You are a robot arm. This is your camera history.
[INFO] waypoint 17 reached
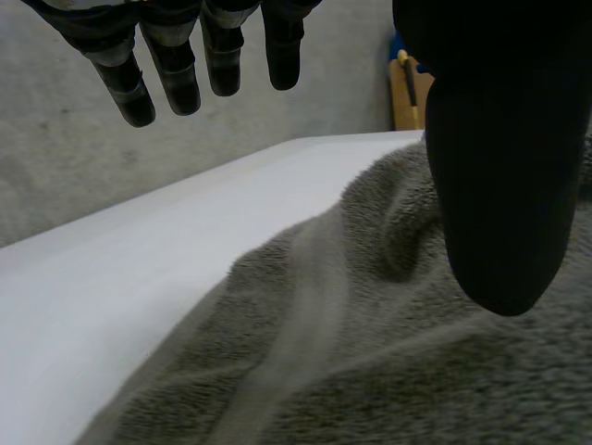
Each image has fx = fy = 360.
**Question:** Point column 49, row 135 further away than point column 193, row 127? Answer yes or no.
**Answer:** no

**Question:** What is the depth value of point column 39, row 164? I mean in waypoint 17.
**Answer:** 554 mm

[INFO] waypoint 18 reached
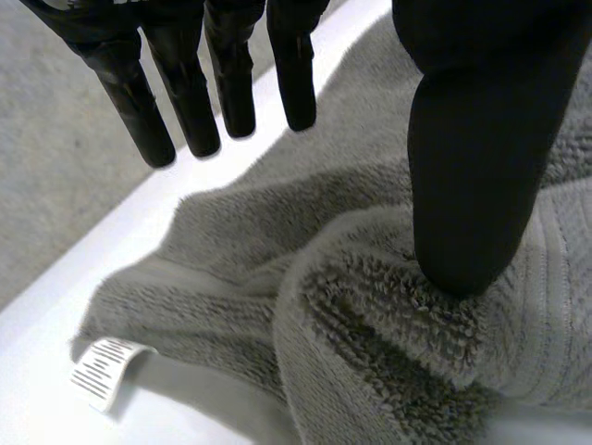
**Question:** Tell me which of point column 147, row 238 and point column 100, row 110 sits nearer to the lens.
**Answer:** point column 147, row 238

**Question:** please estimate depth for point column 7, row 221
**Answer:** 489 mm

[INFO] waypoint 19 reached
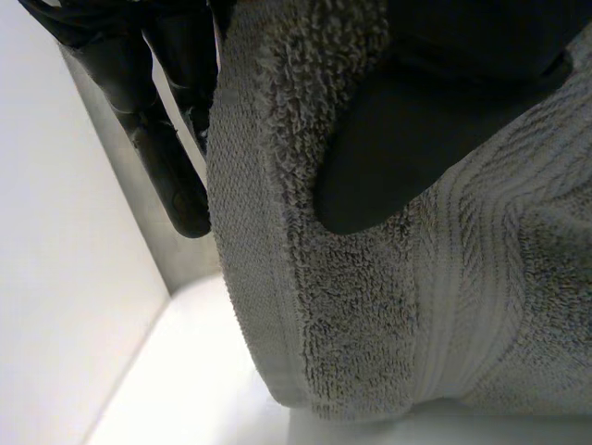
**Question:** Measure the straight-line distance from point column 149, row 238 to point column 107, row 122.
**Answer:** 209 mm

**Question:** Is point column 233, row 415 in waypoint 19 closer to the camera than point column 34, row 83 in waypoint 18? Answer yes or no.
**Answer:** yes

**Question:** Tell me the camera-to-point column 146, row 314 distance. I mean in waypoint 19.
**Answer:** 550 mm

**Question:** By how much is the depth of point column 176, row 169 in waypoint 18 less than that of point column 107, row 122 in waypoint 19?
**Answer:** 94 mm

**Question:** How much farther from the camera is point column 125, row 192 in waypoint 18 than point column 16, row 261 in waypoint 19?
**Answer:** 217 mm

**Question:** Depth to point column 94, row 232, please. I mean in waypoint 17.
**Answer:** 498 mm

